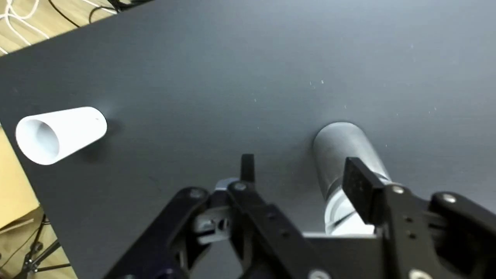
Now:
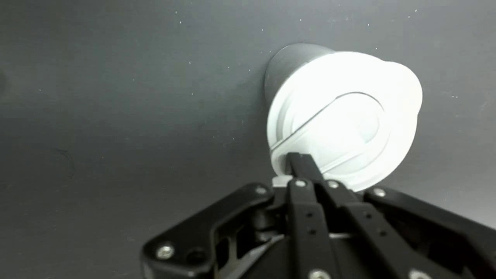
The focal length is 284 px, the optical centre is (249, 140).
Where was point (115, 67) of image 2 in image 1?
[203, 125]
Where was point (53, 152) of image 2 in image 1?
[148, 179]
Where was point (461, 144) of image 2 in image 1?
hidden
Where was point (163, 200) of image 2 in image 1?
hidden
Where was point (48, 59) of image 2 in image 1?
[156, 115]
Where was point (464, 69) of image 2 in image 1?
[469, 151]
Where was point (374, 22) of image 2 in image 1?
[400, 112]
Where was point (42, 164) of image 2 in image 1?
[138, 187]
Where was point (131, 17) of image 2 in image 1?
[219, 93]
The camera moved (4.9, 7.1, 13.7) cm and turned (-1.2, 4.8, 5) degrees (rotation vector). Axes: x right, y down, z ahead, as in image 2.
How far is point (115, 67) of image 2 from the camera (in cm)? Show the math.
Match in image 1: (203, 125)
Lens distortion: small
Without the rotation = (203, 125) rotated by (1.2, -4.8, -5) degrees = (177, 124)
Shift in x = 177 - 115 = 62 px
Pixels from centre = 177 - 249 = -72 px
Depth = (focal length · move right - pixels from centre · move ahead) / shift = (284 · 4.9 - (-72) · 13.7) / 62 = (1391.6 - (-986.4)) / 62 = 2378 / 62 = 38.4 cm
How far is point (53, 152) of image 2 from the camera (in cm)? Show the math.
Match in image 1: (148, 179)
Lens distortion: small
Without the rotation = (148, 179) rotated by (1.2, -4.8, -5) degrees = (124, 184)
Shift in x = 124 - 53 = 71 px
Pixels from centre = 124 - 249 = -125 px
Depth = (focal length · move right - pixels from centre · move ahead) / shift = (284 · 4.9 - (-125) · 13.7) / 71 = (1391.6 - (-1712.5)) / 71 = 3104.1 / 71 = 43.7 cm
